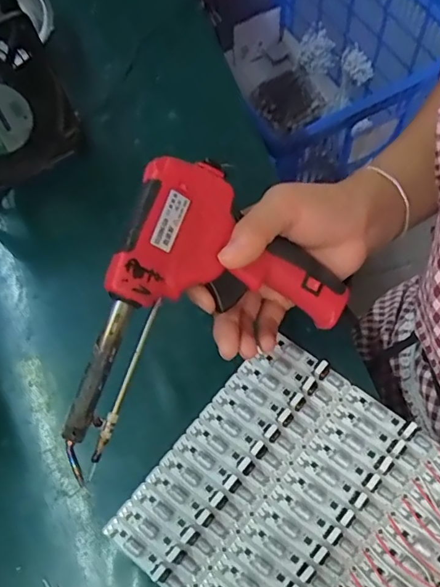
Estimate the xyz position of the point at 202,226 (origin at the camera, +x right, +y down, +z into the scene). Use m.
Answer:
(-0.009, -0.036, 0.298)

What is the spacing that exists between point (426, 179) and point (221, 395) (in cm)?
21.1

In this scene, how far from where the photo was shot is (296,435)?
33.7 centimetres

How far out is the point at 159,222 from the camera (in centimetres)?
28.7

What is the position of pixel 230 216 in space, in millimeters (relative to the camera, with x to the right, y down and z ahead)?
(7, -43, 306)

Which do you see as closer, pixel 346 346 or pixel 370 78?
pixel 346 346

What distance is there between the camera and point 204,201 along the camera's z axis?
11.76 inches

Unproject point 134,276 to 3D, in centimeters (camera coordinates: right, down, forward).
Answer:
(-4.7, -0.7, 28.2)

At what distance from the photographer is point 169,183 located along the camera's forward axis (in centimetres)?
29.0

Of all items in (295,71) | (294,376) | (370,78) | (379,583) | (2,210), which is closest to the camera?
(379,583)

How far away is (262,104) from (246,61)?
162 millimetres

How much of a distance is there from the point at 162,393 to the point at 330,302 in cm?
14.7

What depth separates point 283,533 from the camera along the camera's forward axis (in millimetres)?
305

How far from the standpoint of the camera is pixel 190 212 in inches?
11.62

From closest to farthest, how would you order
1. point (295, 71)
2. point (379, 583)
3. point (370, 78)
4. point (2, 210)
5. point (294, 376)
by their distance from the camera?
point (379, 583) < point (294, 376) < point (2, 210) < point (370, 78) < point (295, 71)

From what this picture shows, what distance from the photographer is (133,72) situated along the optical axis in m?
0.510

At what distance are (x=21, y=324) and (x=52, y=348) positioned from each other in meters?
0.036

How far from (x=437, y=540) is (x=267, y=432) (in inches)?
5.27

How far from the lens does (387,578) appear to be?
282 millimetres

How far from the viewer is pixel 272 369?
363mm

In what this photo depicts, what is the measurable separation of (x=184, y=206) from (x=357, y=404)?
182mm

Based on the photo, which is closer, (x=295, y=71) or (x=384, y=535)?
(x=384, y=535)

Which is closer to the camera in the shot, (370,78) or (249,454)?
(249,454)
